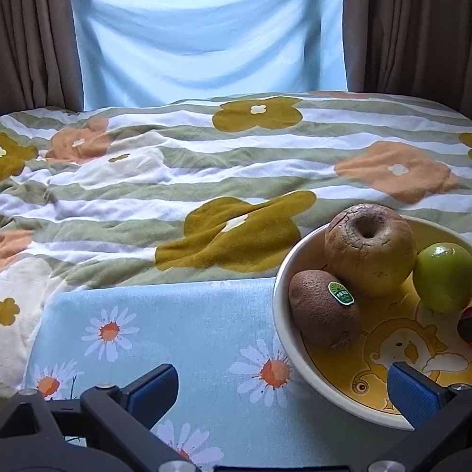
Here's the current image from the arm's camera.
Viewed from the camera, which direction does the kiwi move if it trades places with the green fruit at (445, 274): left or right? right
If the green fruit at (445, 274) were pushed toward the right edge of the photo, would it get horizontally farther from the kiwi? yes
